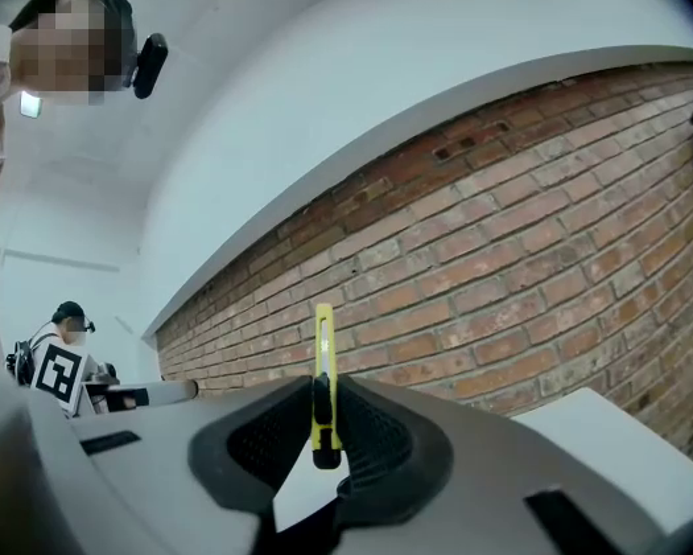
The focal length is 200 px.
What distance is the utility knife at pixel (x=324, y=368) from the camera at? Tell me briefly. -> 11.0 centimetres or so.
Guess how far pixel (x=164, y=230) is from the lens. Tell me briefly. -> Roughly 103.2 centimetres from the viewpoint.
Tell me which of pixel (x=306, y=227) and pixel (x=161, y=208) is more distant from the lens. Answer in a sentence. -> That's pixel (x=161, y=208).
distance from camera to pixel (x=206, y=354)? Tell me briefly. -> Depth: 82.4 centimetres.
Am I right that pixel (x=322, y=434) is closer to the camera than pixel (x=168, y=399), or not? -> Yep
Depth reading at pixel (x=350, y=106)? Answer in a sentence. -> Its depth is about 42.2 centimetres.
How far does pixel (x=206, y=354) sit from the utility knife at pixel (x=324, y=368)? Answer in a sentence. -> The distance is about 104.7 centimetres.
What is the direct line distance between pixel (x=350, y=106) and pixel (x=164, y=230)? Answer in a sentence. -> That's roughly 139.9 centimetres.
